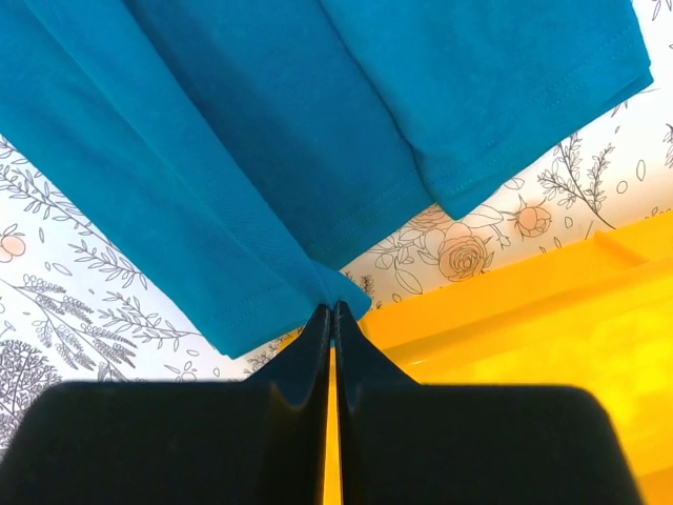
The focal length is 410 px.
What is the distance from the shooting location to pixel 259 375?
0.280 ft

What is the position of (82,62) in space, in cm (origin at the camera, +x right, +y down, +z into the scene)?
(-8.8, -6.7, 14.1)

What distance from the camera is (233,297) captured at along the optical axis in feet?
0.639

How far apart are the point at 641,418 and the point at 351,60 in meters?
0.305

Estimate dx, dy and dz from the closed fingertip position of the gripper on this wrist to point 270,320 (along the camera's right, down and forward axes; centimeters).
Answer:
(-3.0, 1.1, 4.8)

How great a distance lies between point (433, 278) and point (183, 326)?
133mm

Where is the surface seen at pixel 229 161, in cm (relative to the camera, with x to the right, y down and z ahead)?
(-4.0, -3.6, 15.5)

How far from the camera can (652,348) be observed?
0.256 m

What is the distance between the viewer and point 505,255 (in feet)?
0.710

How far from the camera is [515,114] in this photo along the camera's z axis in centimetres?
17.9

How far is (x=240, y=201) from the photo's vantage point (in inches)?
6.23

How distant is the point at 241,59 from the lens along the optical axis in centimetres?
16.2

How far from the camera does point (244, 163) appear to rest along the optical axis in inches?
7.08

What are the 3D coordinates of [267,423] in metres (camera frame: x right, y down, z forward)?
(-0.006, 0.014, 0.036)

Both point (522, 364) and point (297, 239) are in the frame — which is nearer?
point (297, 239)

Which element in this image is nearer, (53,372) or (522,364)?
(53,372)

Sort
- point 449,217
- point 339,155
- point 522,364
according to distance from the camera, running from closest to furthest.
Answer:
point 339,155 < point 449,217 < point 522,364

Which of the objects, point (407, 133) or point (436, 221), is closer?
point (407, 133)

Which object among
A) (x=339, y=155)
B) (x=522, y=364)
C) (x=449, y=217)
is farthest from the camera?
(x=522, y=364)

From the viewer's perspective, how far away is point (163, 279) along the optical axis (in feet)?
0.635

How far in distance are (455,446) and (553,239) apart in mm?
214

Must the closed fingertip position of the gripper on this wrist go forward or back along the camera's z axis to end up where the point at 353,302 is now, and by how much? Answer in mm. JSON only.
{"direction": "forward", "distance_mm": 22}

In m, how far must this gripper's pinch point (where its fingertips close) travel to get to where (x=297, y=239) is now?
0.058

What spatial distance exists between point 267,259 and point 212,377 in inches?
4.04

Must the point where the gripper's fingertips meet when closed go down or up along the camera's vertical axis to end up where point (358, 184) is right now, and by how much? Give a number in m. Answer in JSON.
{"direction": "up", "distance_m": 0.052}

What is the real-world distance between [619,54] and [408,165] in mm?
99

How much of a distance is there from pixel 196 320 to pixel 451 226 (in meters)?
0.135
